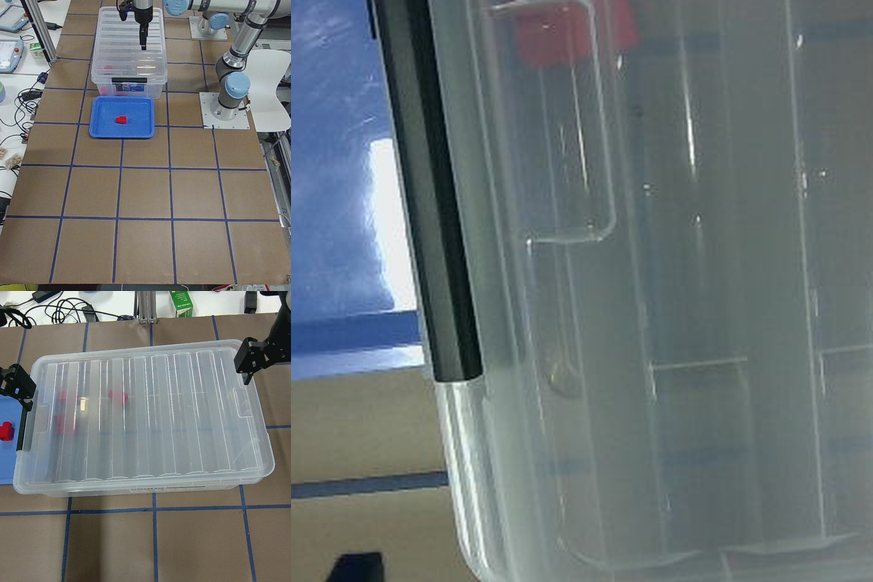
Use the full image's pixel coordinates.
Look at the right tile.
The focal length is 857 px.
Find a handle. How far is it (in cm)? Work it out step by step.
Position in the image: (417, 130)
Opposite edges: (392, 124), (443, 117)
Apparent span = √((443 - 392)² + (124 - 117)²) = 51 px
Real span ≈ 1.7 cm
Depth = focal length · real span / apparent span = 857 · 1.7 / 51 = 28.6 cm
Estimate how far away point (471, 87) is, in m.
0.289
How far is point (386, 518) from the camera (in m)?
0.508
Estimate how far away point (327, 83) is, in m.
0.455
